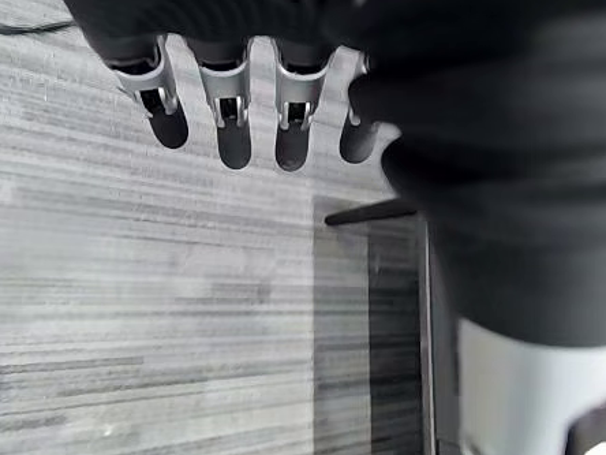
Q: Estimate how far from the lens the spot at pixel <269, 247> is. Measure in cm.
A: Depth: 71.6 centimetres.
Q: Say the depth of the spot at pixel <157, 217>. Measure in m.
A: That's 0.608 metres.
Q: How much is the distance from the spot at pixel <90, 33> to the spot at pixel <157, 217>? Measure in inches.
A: I get 21.4 inches.
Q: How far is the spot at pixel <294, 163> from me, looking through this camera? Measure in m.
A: Estimated at 0.191 metres.
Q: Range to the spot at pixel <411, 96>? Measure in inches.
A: The spot at pixel <411, 96> sits about 2.5 inches away.
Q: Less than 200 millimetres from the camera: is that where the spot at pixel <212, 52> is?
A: yep
